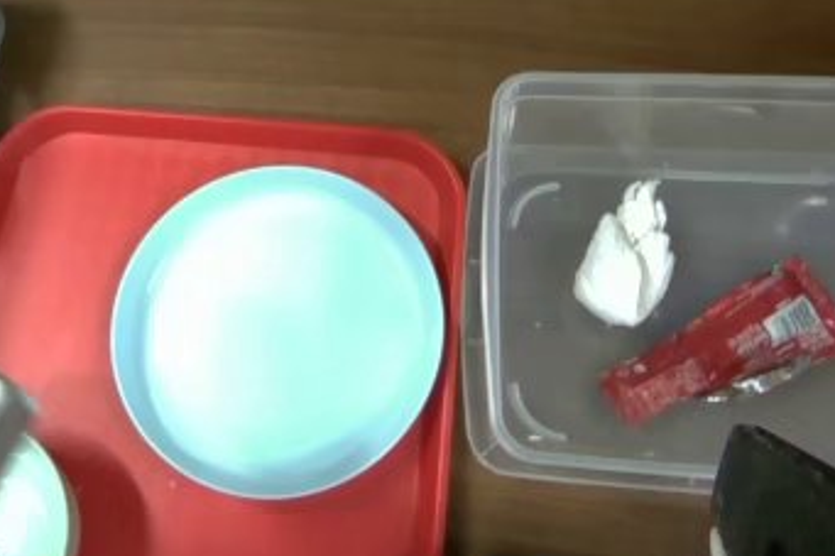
Operator: Is the target, the white napkin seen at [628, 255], left or right of where the fingers are?
Robot: right
Operator: Forward distance along the tool axis, fingertips to the white napkin? Report lengths in centimetres.
Robot: 28.9
Operator: Along the gripper's pointing direction, how far is the fingertip plane from the red wrapper? Report lengths in centimetres.
Robot: 26.6
Operator: The red wrapper sideways from the fingers: how far? Report lengths in centimetres.
Robot: 20.5 to the right
